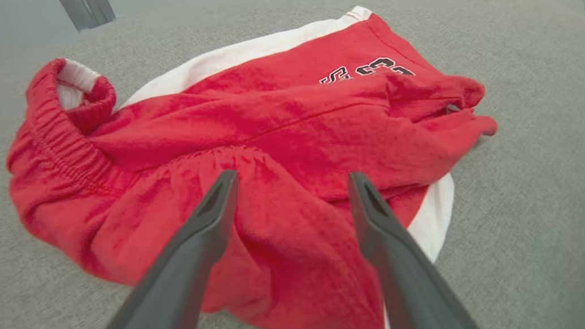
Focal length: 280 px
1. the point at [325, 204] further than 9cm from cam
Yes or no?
Yes.
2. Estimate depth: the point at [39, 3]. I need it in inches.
17.2in.
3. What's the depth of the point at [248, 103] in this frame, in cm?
14.6cm.
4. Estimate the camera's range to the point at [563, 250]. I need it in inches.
6.5in.
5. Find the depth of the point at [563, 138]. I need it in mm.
213mm.
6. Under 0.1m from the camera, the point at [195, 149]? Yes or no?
No.
